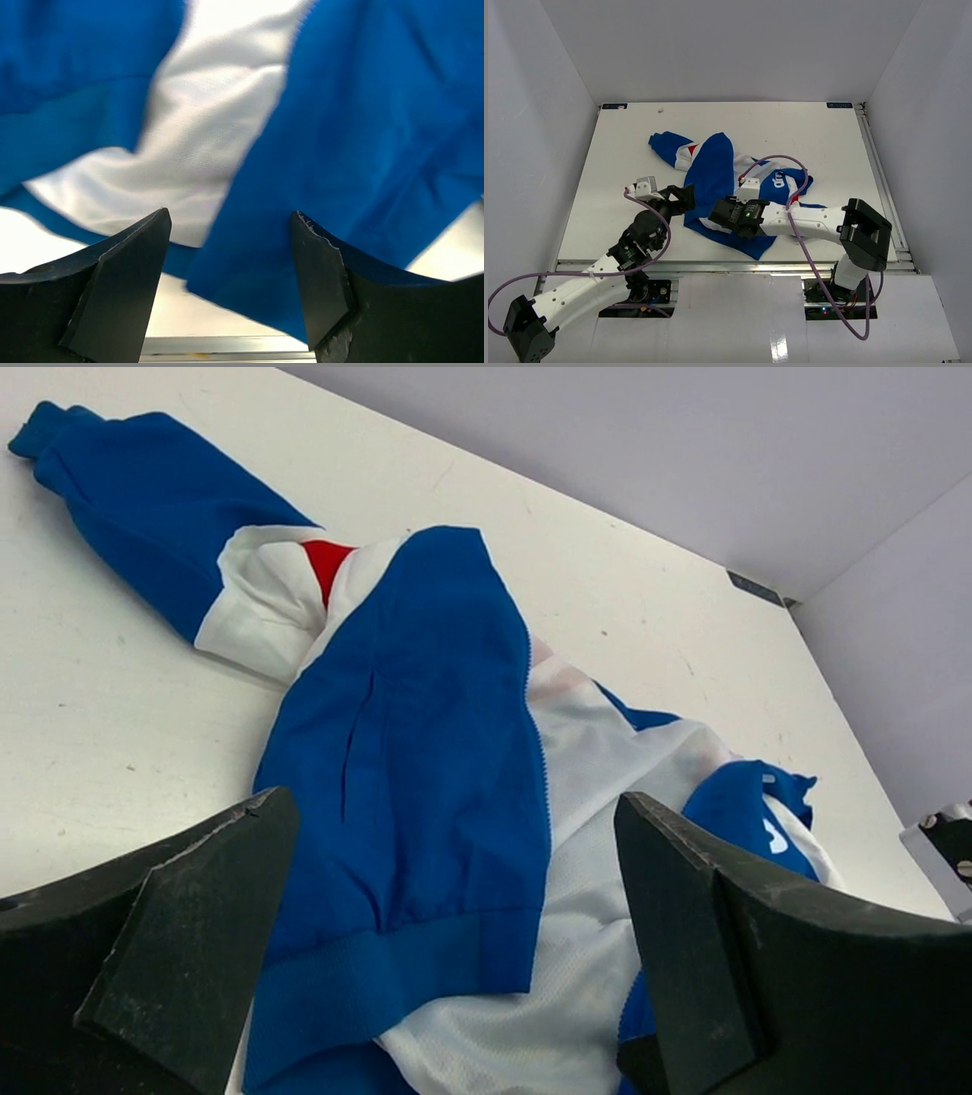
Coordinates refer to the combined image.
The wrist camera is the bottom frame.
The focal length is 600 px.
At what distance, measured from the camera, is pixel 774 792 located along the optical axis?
438 millimetres

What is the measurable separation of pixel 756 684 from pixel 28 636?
25.82 inches

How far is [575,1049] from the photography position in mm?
306

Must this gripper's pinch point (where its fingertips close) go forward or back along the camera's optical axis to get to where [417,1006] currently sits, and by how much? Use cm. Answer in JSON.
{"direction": "forward", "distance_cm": 13.0}

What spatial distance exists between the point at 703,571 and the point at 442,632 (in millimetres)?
513

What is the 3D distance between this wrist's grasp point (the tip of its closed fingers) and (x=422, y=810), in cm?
18.2

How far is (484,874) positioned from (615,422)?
52.7 centimetres

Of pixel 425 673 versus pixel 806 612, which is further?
pixel 806 612

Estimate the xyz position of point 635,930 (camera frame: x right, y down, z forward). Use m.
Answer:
(0.036, 0.043, 0.131)

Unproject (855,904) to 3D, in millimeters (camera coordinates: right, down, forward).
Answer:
(50, 22, 78)

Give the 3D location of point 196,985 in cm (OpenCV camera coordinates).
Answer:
(-4.7, 4.2, 10.0)

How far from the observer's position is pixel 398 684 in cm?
36.1

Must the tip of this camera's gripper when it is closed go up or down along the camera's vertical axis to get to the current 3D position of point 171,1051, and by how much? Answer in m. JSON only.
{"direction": "down", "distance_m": 0.032}

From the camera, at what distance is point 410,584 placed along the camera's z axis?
379 mm

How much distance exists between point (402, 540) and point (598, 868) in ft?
0.804

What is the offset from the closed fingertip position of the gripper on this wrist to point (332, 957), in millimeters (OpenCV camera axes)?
(-59, 83, 119)

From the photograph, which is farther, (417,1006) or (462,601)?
(462,601)

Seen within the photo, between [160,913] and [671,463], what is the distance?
728 mm

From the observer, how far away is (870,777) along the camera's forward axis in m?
0.679

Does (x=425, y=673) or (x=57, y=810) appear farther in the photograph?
(x=425, y=673)

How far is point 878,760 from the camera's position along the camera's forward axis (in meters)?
0.749

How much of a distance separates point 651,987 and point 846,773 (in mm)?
656

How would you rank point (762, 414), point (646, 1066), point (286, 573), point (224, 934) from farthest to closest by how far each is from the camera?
point (762, 414) > point (286, 573) > point (646, 1066) > point (224, 934)

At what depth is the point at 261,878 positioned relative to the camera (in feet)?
0.423

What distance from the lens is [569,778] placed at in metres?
0.408

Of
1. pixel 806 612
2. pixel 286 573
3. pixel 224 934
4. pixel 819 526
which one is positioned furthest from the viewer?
pixel 806 612

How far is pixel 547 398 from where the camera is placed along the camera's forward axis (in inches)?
23.58
